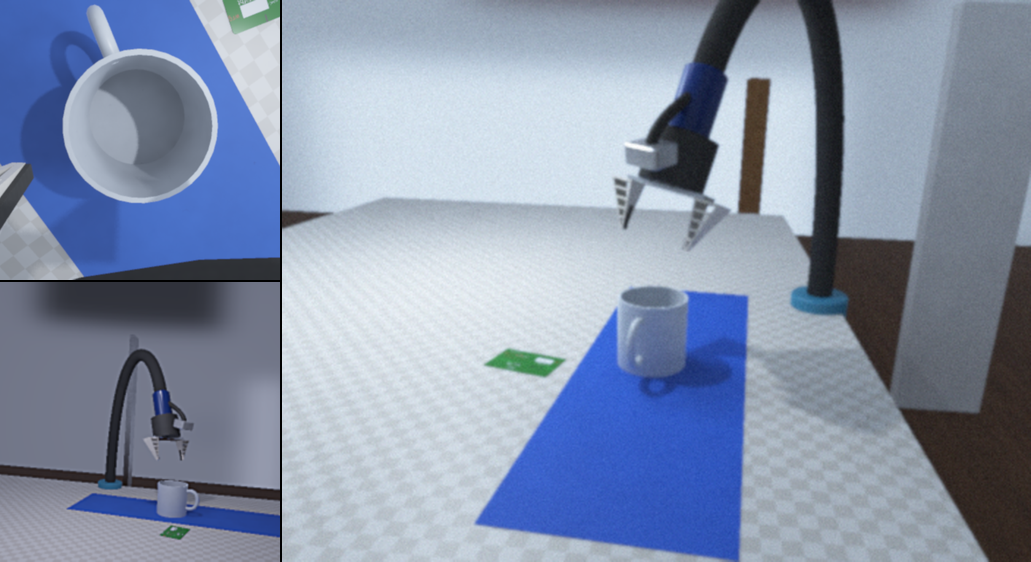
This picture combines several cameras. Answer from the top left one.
distance from fingertips to the mug located at (138, 121) - 152 mm
